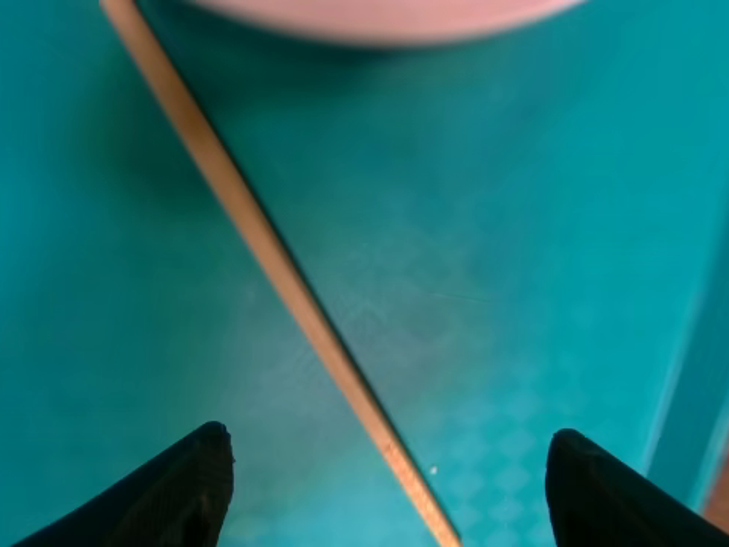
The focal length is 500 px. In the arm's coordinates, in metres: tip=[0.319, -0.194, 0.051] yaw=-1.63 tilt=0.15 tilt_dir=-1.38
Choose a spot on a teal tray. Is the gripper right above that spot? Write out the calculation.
Teal tray: at (539, 189)
Going straight down, the gripper lands at: (361, 313)
Gap right in the picture ≈ 0.050 m
Gap up in the picture ≈ 0.036 m
Picture right, in the arm's axes = (cos(yaw), sin(yaw)) = (cos(-1.63), sin(-1.63)) = (-0.059, -0.998)
Picture up, in the arm's axes = (-sin(yaw), cos(yaw)) = (0.998, -0.059)
Move = gap right × picture right + gap up × picture up = 0.050 × (-0.059, -0.998) + 0.036 × (0.998, -0.059) = (0.033, -0.052) m
Target = tip + move = (0.319, -0.194) + (0.033, -0.052) = (0.352, -0.246) m
Distance to move = √(0.033² + (-0.052)²) = 0.062 m
Lined up (within 0.02 m)? 0.062 ≥ 0.02, so no
